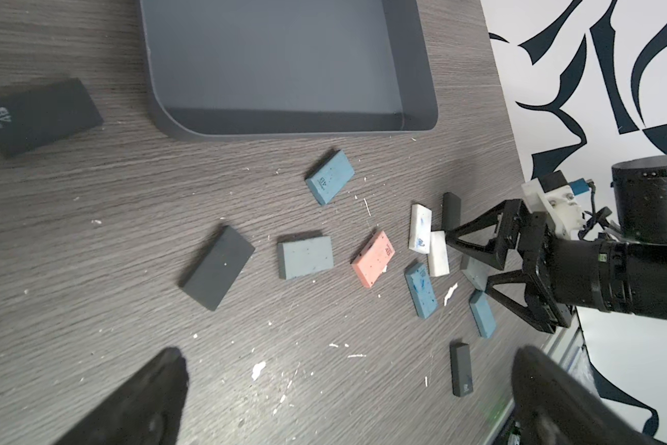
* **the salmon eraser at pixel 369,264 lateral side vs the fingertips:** right
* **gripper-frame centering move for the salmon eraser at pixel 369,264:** right: 2.4cm, down: 11.5cm
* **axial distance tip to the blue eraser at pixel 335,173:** 20.3cm
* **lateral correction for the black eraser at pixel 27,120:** left
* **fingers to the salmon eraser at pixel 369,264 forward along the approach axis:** 17.6cm
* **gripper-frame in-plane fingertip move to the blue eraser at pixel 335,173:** left: 0.6cm, down: 4.4cm
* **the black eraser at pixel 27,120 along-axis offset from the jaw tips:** 10.1cm
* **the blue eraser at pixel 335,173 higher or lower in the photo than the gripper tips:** higher
